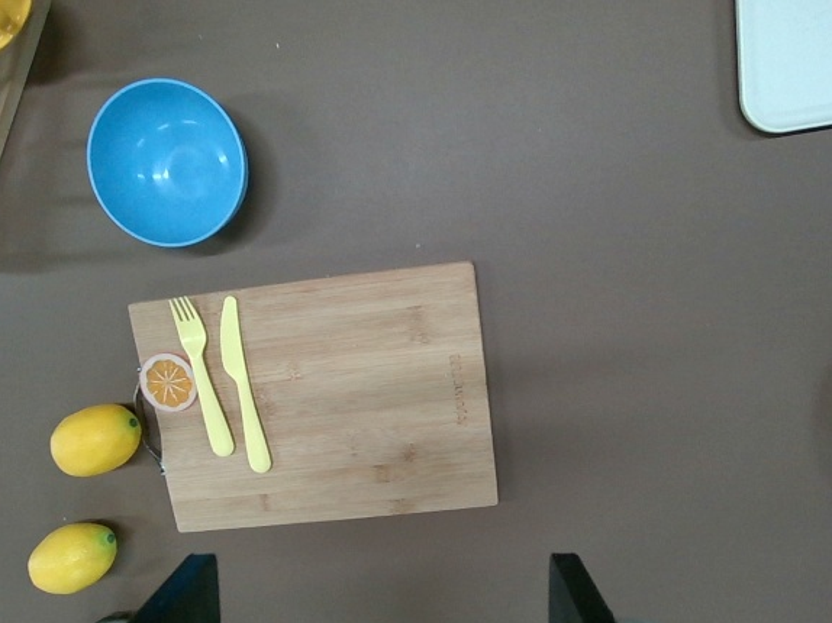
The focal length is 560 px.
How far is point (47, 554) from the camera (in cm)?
54.4
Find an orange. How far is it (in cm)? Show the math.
Pixel: (165, 377)
Edge pixels: (162, 353), (172, 412)
Apparent size = √((172 − 162)² + (412 − 353)²) = 60 px
Real size ≈ 5.8 cm
Depth = focal length × real size ÷ apparent size = 560 × 5.8 ÷ 60 = 54.1 cm
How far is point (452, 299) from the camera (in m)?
0.52
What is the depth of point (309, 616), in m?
0.60
